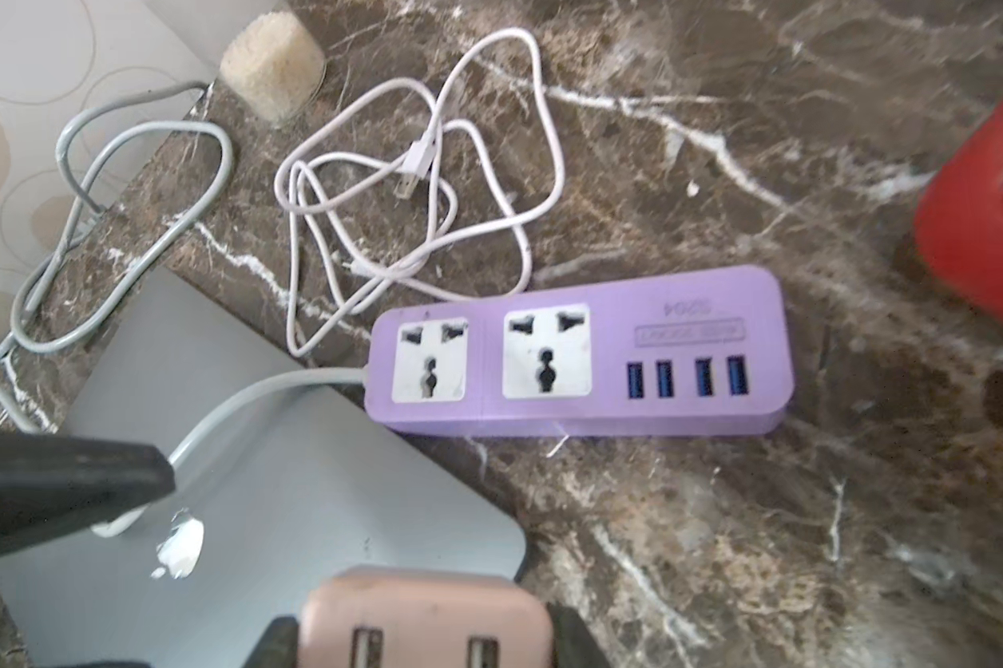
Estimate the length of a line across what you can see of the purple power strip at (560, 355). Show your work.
Actual span ≈ 15.7 cm
Edge pixels: (369, 361), (788, 348)
Span in the image = √((788 − 369)² + (361 − 348)²) = 419 px
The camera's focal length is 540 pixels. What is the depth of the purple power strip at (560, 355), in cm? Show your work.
Distance = focal length × actual span ÷ span in the image = 540 × 15.7 ÷ 419 = 20.2 cm
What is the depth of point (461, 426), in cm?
22.3
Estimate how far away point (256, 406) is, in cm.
28.7
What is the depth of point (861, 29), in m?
0.223
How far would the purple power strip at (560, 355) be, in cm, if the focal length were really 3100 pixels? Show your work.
Distance = focal length × actual span ÷ span in the image = 3100 × 15.7 ÷ 419 = 116.2 cm
